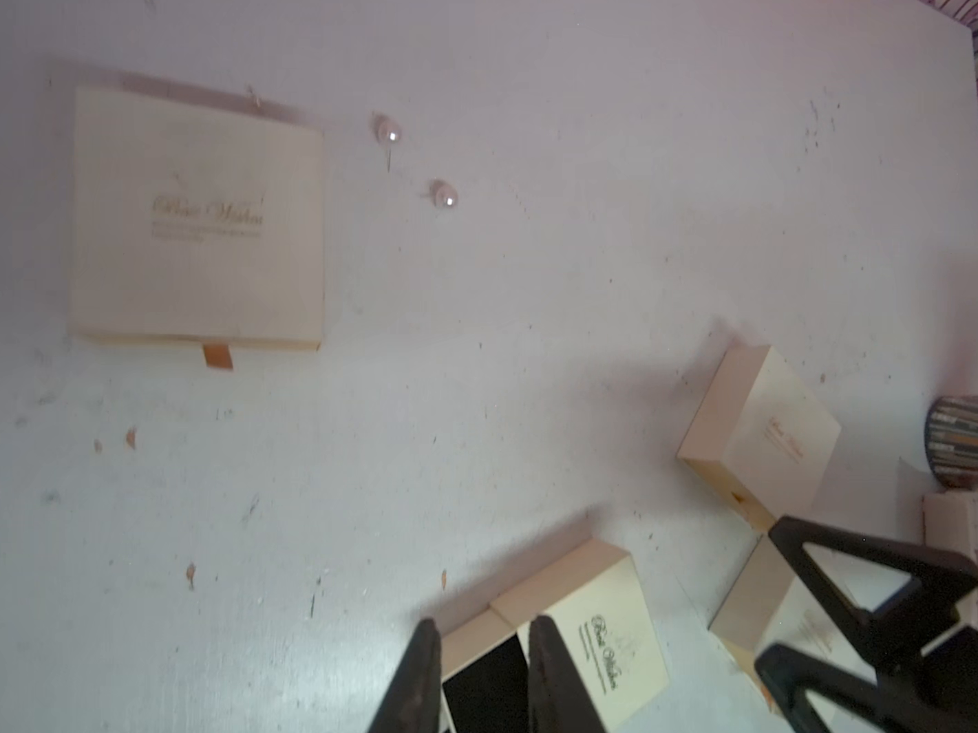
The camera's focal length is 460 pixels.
Fingertips: closer than 40 cm to the shut box at (197,210)? Answer yes or no.
yes

Along the tool's pointing axis, how far past the tip is the open box at (593,626)? [cm] Reply in plain English.
Around 10.8 cm to go.

What's the lateral misalignment of the open box at (593,626) relative to the jaws? [cm] Reply in plain English.
It comes to 6.4 cm to the right.

